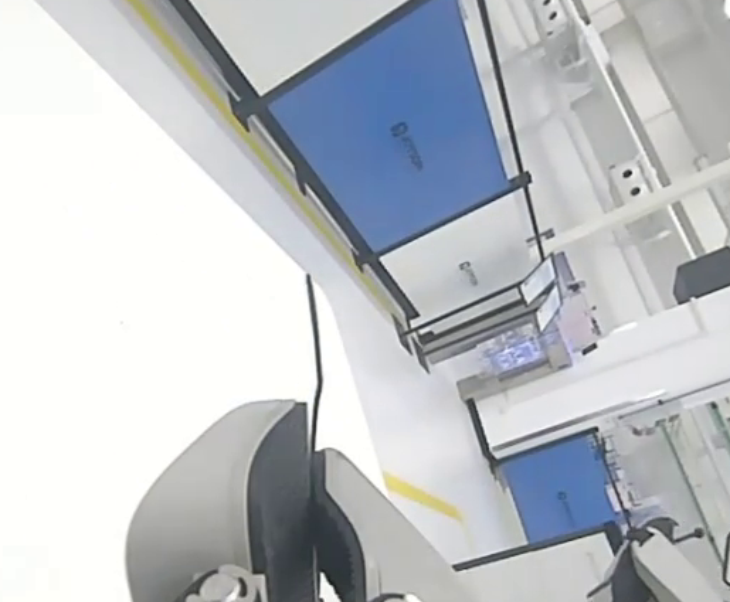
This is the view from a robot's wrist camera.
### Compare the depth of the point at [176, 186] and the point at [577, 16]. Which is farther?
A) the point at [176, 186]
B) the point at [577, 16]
B)

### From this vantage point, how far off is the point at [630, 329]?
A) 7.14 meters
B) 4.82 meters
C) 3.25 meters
B)

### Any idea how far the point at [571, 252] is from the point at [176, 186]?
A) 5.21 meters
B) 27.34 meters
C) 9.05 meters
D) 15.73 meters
A)

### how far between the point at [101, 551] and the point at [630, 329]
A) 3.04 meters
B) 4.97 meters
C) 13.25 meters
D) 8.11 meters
B)

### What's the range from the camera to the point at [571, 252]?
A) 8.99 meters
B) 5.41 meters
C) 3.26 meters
B)

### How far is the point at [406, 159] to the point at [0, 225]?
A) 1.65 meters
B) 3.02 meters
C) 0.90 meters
B)

